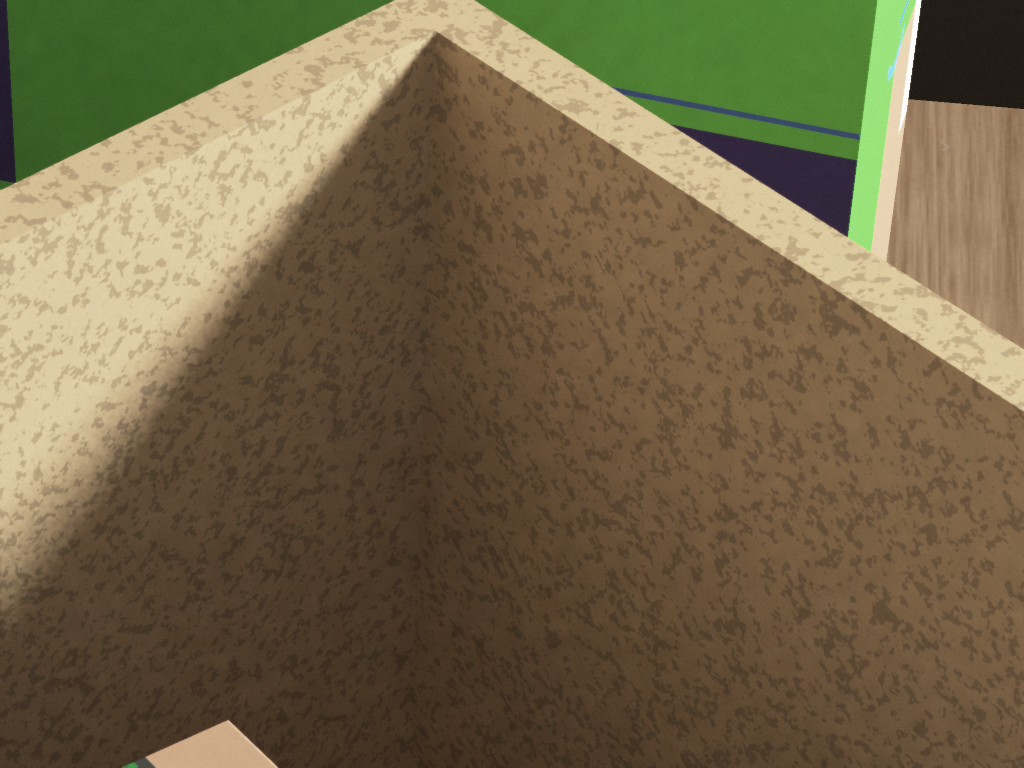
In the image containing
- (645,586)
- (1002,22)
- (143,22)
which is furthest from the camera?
(1002,22)

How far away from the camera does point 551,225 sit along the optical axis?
519mm

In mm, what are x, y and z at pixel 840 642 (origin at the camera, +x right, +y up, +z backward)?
(44, -35, -510)

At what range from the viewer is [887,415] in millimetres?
482

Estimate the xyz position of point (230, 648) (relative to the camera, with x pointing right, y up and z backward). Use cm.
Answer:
(-4.2, -3.9, -55.9)

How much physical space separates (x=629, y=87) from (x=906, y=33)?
0.190 ft

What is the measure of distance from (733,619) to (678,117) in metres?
0.095

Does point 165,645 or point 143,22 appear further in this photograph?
point 143,22

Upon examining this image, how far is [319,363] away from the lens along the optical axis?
539 mm

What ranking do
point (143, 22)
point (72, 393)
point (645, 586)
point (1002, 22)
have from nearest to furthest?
point (72, 393) < point (645, 586) < point (143, 22) < point (1002, 22)

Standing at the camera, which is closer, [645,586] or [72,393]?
[72,393]

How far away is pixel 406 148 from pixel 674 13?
0.065 meters

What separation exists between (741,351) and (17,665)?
0.365ft

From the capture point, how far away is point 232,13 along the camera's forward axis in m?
0.597

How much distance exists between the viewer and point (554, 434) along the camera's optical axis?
0.540 m

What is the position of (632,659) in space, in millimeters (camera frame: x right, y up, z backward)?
(18, -40, -550)

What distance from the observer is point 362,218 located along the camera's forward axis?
529 millimetres

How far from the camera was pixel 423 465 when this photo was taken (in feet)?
1.869

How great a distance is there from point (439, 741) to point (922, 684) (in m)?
0.121

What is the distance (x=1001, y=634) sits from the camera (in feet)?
1.587

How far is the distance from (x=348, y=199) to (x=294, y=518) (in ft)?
0.180

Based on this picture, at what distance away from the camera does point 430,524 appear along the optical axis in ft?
1.888

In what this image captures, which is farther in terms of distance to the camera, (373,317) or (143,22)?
(143,22)
